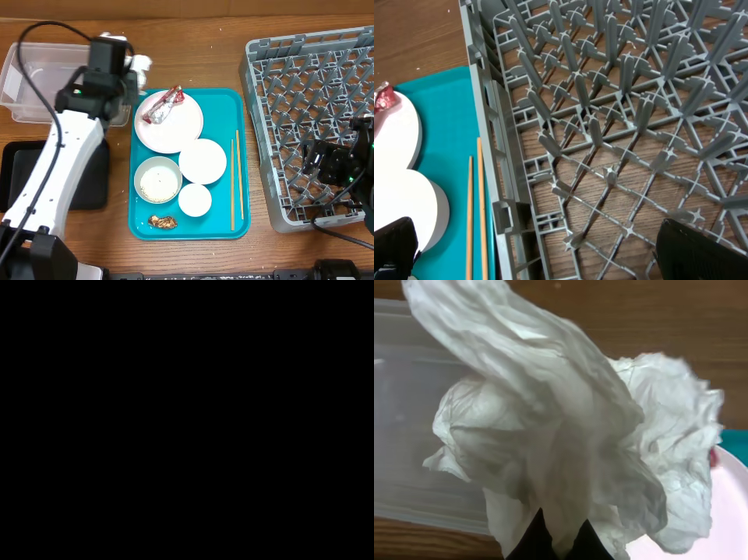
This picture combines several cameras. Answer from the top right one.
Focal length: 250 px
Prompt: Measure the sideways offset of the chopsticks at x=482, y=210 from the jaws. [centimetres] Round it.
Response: 7 left

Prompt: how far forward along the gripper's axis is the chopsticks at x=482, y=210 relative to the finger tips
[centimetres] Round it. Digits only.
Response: 20

